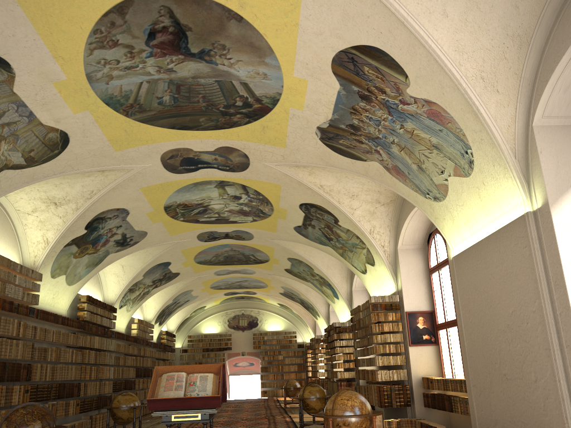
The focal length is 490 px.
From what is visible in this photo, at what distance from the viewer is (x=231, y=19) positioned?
324 inches

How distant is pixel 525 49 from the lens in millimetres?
7309

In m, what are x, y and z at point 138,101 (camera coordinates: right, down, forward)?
(-3.14, -2.60, 10.52)

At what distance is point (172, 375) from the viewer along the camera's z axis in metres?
8.95

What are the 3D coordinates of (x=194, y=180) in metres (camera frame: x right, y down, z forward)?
(-2.77, -1.33, 15.03)

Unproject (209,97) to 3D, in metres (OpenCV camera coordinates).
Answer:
(-1.62, -2.72, 10.60)

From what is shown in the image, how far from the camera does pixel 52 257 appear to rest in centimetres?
1501

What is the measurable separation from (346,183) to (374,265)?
361 cm

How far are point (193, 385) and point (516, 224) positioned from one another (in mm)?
6109

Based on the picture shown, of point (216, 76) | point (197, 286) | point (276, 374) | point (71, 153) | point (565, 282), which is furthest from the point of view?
point (276, 374)

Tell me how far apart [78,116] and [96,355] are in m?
11.7

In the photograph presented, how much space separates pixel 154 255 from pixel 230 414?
8.04 m

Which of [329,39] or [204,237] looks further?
[204,237]

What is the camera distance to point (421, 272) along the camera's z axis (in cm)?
1496

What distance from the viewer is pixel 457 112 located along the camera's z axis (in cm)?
805

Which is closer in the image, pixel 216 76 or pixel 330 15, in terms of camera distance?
pixel 330 15

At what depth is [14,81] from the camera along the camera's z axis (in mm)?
8758

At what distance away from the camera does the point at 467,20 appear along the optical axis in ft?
23.2

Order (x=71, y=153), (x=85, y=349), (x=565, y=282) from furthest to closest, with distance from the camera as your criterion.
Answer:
1. (x=85, y=349)
2. (x=71, y=153)
3. (x=565, y=282)

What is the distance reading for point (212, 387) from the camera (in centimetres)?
870

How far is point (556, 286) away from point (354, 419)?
13.4ft

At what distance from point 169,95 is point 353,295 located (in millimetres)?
14645

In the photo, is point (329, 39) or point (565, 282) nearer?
point (565, 282)
